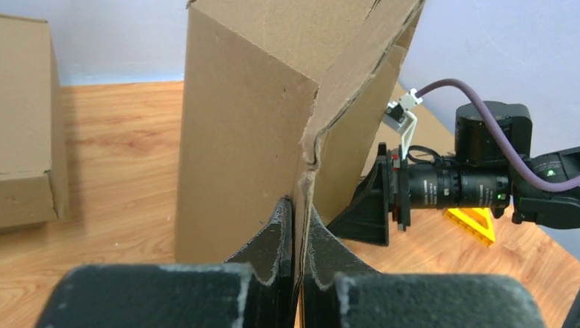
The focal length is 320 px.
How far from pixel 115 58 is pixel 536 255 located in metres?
0.843

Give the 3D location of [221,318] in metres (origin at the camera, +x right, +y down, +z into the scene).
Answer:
(-0.007, 0.015, 0.031)

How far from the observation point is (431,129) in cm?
79.5

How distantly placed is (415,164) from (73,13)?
51.3cm

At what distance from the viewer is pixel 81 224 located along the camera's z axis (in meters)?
0.362

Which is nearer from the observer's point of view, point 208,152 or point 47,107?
point 208,152

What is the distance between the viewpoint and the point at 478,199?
13.57 inches

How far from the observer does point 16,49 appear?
0.348m

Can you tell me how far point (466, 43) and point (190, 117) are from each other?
0.771m

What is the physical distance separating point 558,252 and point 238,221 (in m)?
0.725

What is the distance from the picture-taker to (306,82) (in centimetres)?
13.5

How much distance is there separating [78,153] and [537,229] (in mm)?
854

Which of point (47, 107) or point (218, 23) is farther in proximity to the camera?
point (47, 107)

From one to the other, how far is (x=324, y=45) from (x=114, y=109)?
475mm

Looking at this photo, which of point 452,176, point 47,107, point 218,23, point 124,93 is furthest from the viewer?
point 124,93

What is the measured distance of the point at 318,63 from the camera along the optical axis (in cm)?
13.3

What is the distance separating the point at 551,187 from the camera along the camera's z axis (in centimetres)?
29.5

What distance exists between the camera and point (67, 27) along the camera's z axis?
1.548ft

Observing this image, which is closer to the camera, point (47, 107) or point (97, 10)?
point (47, 107)

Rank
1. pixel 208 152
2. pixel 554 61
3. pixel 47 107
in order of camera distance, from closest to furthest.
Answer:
pixel 208 152
pixel 47 107
pixel 554 61

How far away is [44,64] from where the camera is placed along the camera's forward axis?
346 mm

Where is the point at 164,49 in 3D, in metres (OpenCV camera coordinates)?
(-0.224, -0.205, 0.579)

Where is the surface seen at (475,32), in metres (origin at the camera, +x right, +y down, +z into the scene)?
(0.437, -0.311, 0.738)
